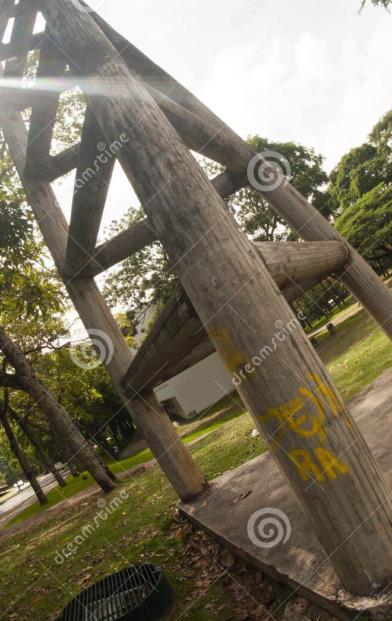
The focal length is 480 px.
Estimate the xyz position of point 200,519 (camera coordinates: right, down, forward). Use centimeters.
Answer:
(4, 215, 517)

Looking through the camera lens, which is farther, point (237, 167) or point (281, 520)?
point (237, 167)

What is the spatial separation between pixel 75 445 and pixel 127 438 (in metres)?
34.2

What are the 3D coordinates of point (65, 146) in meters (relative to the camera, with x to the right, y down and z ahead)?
(-4.78, -6.03, 16.96)

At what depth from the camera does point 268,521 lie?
4.24 metres

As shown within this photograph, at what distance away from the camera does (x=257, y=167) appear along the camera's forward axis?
19.4ft

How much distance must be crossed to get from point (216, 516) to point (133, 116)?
3.92 metres

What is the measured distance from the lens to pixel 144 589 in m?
4.54

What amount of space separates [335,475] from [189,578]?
2977 mm

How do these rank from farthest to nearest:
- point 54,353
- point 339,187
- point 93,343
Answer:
point 339,187 > point 54,353 > point 93,343

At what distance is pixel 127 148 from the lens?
310cm

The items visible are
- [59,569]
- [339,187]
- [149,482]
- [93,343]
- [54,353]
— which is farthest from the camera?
[339,187]

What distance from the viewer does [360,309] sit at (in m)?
29.3

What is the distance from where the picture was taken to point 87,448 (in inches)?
550

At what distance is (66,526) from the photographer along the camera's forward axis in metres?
11.4

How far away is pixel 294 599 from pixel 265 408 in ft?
5.24

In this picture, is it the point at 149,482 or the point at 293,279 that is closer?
the point at 293,279

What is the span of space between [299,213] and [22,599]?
6530 millimetres

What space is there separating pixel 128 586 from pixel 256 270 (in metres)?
3.55

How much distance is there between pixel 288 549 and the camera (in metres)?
3.64

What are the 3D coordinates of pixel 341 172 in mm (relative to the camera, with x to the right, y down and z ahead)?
(16007, -15365, 52184)

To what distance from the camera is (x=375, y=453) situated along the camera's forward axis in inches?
166

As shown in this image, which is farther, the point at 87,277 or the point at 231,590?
the point at 87,277
